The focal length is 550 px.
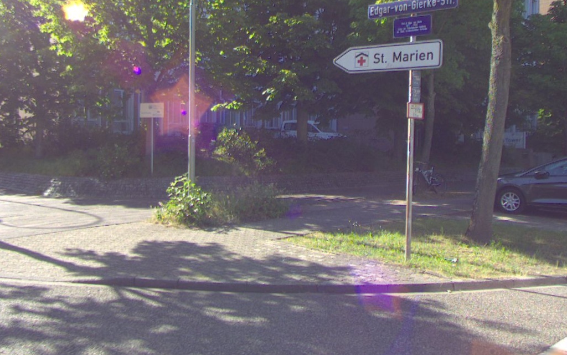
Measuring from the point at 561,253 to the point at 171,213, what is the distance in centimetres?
623

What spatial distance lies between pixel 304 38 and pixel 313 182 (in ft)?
14.7

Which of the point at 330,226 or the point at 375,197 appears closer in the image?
the point at 330,226

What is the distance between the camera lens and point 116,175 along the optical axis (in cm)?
1508

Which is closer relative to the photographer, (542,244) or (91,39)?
(542,244)

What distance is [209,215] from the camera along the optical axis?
1048 centimetres

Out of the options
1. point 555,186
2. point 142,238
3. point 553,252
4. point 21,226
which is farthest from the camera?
point 555,186

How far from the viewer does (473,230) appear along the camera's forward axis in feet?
29.7

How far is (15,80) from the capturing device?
57.4 ft

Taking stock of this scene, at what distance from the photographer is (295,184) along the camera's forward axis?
1745 cm

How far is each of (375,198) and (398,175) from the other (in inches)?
272

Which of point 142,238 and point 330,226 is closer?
point 142,238

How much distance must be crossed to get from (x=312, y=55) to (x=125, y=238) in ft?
35.8

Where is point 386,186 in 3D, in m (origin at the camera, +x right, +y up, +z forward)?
(3.66, -0.30, 20.30)

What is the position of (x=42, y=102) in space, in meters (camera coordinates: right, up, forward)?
(-8.86, 2.63, 19.46)

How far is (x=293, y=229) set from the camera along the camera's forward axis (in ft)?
31.5

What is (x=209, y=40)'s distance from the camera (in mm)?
16890

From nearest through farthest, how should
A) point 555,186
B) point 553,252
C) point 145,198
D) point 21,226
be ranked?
point 553,252 < point 21,226 < point 555,186 < point 145,198

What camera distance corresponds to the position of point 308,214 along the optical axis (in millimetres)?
11640

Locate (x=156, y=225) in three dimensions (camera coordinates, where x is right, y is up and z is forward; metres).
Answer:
(-2.30, -0.83, 9.81)

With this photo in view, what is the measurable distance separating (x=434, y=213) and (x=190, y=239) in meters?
5.88

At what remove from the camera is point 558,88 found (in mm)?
23678

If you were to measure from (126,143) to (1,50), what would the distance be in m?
6.15
